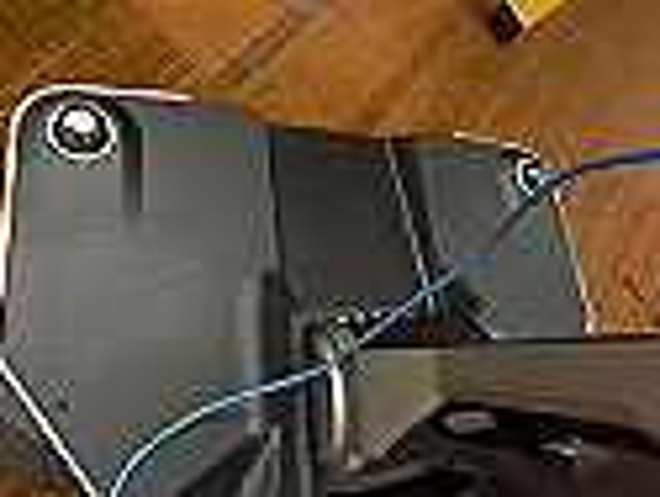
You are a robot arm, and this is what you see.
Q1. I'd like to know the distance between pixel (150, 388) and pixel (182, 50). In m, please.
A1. 0.605 m.

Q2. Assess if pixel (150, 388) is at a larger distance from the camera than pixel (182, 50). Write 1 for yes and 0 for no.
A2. 0

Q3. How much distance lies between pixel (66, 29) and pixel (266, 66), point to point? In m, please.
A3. 0.309 m.

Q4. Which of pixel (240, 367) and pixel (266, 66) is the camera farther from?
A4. Pixel (266, 66).

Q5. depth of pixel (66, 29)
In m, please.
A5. 0.735 m.

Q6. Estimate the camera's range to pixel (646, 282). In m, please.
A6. 1.163 m.

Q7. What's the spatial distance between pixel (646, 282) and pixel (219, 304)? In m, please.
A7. 1.151 m.

